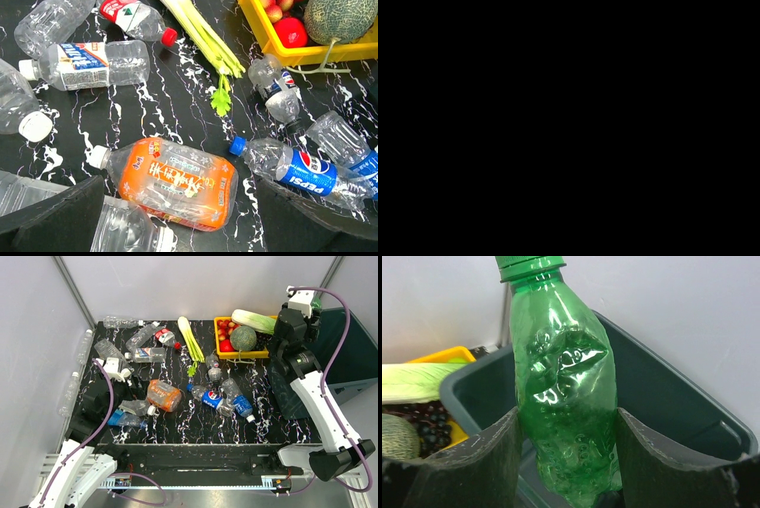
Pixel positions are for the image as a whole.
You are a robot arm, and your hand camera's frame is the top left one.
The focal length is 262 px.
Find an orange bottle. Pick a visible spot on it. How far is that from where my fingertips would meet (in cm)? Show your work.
Where the fingertips would meet: at (178, 182), depth: about 14.9 cm
Orange bottle: at (181, 176), depth: about 33.9 cm
Ahead = object depth - fingertip depth = 33.9 - 14.9 = 19.0 cm
Right of the fingertips: about 0.1 cm
Down from the fingertips: about 1.7 cm
Total distance = sqrt(ahead^2 + right^2 + down^2) = sqrt(19.0^2 + 0.1^2 + 1.7^2) = 19.1 cm
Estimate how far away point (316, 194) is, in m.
0.427
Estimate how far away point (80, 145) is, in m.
0.406
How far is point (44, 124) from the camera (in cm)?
36.0
